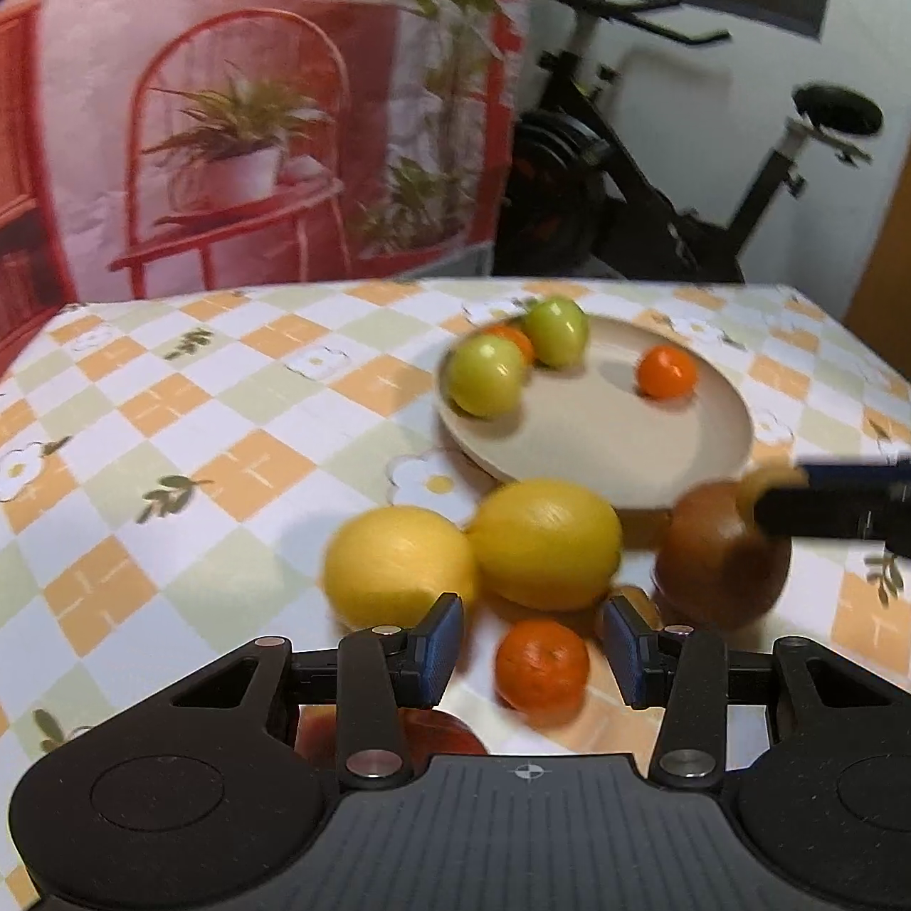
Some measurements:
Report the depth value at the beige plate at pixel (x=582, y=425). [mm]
326 mm

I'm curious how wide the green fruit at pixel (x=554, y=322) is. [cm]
4.2 cm

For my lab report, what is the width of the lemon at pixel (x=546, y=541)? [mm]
63 mm

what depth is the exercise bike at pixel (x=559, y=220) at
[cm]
128.1 cm

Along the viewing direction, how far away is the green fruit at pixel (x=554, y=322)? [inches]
13.5 in

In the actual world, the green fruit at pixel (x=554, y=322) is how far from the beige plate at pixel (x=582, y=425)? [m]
0.076 m

